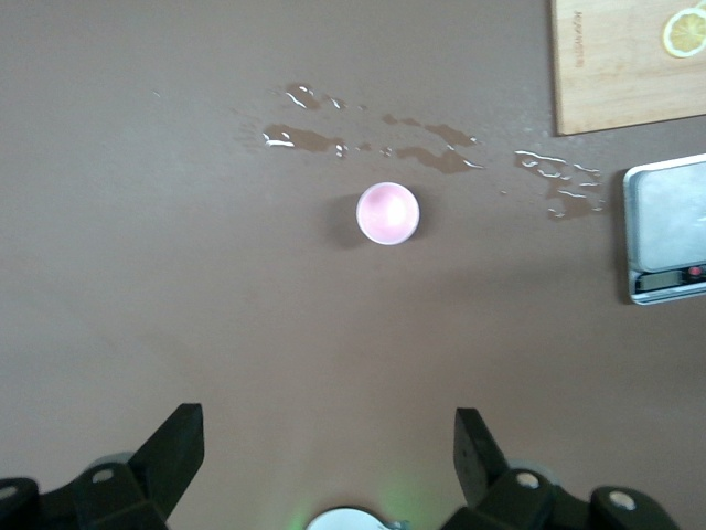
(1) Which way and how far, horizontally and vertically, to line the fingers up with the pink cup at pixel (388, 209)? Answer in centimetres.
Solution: Just 5.2 centimeters right and 10.6 centimeters up.
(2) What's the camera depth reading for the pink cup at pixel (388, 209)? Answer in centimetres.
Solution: Roughly 55.7 centimeters from the viewpoint.
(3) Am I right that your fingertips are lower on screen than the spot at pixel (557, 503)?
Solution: No.
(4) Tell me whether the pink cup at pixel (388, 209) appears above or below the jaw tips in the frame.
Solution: The pink cup at pixel (388, 209) appears above the jaw tips in the frame.
